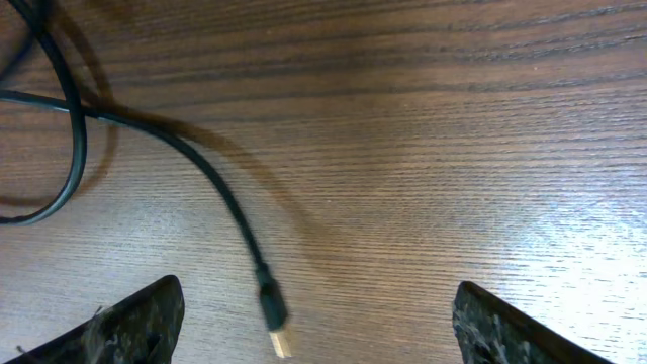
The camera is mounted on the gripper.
Relative to the gripper, how far over to the left or right is the small plug near (270, 297)? 0.027 metres to the left.
How far ahead of the fingertips, along the approach axis, is the small plug near (270, 297)? 0.061 metres.
